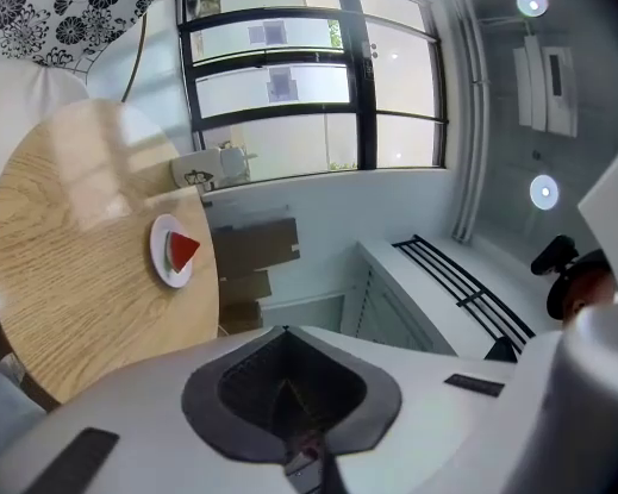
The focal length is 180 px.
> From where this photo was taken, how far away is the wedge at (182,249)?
The wedge at (182,249) sits about 0.3 m away.
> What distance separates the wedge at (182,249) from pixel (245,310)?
Looks like 3.2 m.
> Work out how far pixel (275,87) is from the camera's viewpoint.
Its depth is about 1.9 m.
